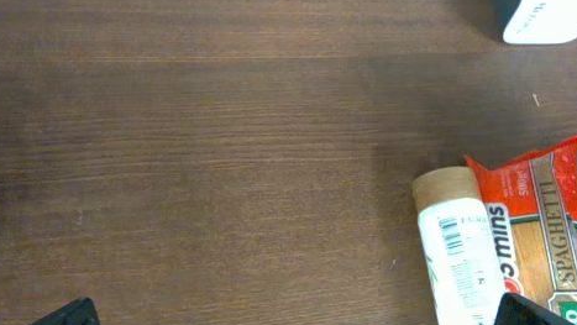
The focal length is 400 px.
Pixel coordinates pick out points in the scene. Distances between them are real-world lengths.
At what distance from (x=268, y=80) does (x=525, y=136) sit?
0.792ft

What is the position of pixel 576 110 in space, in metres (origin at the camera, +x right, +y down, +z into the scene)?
(0.277, -0.050, 0.376)

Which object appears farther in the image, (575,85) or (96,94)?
(575,85)

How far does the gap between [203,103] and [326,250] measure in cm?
16.5

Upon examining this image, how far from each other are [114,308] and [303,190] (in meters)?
0.164

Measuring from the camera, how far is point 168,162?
330 millimetres

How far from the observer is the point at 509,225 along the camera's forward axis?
0.936 ft

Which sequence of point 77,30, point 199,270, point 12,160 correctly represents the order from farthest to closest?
1. point 77,30
2. point 12,160
3. point 199,270

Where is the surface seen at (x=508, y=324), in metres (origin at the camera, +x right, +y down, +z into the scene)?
(0.050, 0.036, 0.087)

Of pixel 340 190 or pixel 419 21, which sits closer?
pixel 340 190

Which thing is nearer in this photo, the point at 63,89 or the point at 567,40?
the point at 63,89

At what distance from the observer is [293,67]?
375mm

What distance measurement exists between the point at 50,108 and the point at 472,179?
0.345m

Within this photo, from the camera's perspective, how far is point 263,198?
32.3cm

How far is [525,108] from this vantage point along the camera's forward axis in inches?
14.72

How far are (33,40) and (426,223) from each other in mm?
374

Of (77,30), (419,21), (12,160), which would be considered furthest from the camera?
(419,21)

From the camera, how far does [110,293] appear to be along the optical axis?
287 millimetres

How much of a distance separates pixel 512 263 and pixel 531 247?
0.057 ft

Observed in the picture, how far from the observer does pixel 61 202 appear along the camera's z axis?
312mm

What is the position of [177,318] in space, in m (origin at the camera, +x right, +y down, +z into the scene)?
(-0.079, 0.111, 0.283)

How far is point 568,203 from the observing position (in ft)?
0.918

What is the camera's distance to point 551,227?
27.1 centimetres
